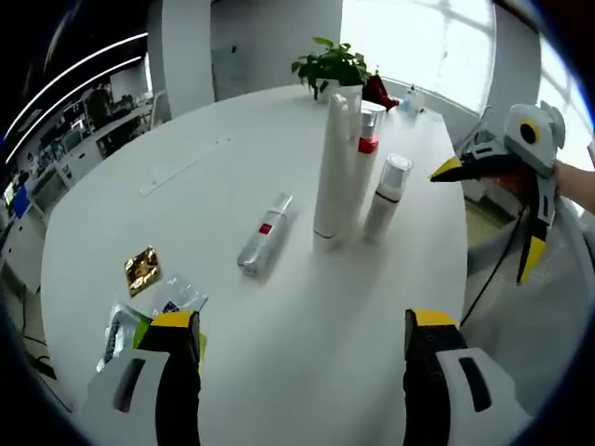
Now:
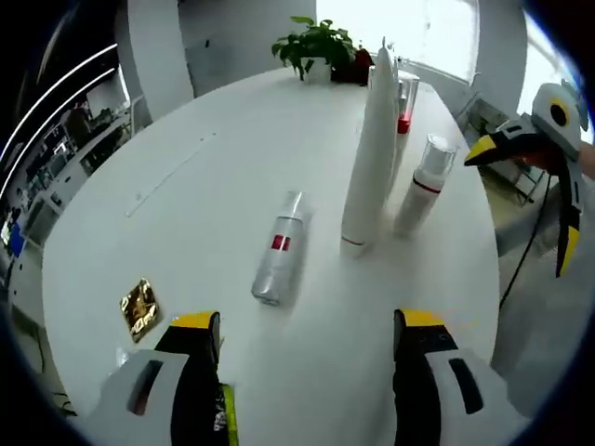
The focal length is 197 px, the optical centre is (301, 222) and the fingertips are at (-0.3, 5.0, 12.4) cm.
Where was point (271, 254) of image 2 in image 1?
[258, 236]
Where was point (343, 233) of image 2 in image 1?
[314, 227]
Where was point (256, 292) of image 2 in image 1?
[241, 261]
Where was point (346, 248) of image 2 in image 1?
[317, 241]
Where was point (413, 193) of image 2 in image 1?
[375, 202]
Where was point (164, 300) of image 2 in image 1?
[164, 264]
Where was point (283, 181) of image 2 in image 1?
[278, 186]
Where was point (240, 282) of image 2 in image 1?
[229, 257]
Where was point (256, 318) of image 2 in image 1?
[237, 284]
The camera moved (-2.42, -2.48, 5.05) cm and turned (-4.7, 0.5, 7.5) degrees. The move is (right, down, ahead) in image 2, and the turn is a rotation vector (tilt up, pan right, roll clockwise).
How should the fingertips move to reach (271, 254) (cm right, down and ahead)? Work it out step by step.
Match in image 1: (258, 236)
Lens distortion: small
With the camera's turn undone = (258, 236) rotated by (4.7, -0.5, -7.5) degrees = (257, 225)
Shift in y = 225 - 254 = -29 px
Pixels from centre = 225 - 222 = 3 px
Depth = (focal length * move down - pixels from centre * move ahead) / shift = (197 * (-2.48) - 3 * 5.05) / (-29) = (-488.56 - 15.15) / (-29) = -503.71 / (-29) = 17.4 cm
Right of the camera = (x - centre x) * depth / focal length = (271 - 301) * 17.4 / 197 = -2.6 cm
Down from the camera = (y - centre y) * depth / focal length = (254 - 222) * 17.4 / 197 = 2.8 cm
From the fingertips = (right, down, depth) - fingertips = (-2.6, 2.8, 17.4) - (-0.3, 5.0, 12.4) = (-2.3, -2.2, 5.0) cm
Between the fingers? no
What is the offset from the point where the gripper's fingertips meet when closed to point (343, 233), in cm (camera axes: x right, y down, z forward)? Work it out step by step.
Match in image 1: (314, 227)
Lens distortion: small
With the camera's turn undone = (314, 227) rotated by (4.7, -0.5, -7.5) degrees = (312, 209)
Shift in x = 312 - 343 = -31 px
Pixels from centre = 312 - 301 = 11 px
Depth = (focal length * move right - pixels from centre * move ahead) / shift = (197 * (-2.42) - 11 * 5.05) / (-31) = (-476.74 - 55.55) / (-31) = -532.29 / (-31) = 17.2 cm
Right of the camera = (x - centre x) * depth / focal length = (343 - 301) * 17.2 / 197 = 3.7 cm
Down from the camera = (y - centre y) * depth / focal length = (233 - 222) * 17.2 / 197 = 1.0 cm
From the fingertips = (right, down, depth) - fingertips = (3.7, 1.0, 17.2) - (-0.3, 5.0, 12.4) = (4.0, -4.0, 4.8) cm
Between the fingers? no
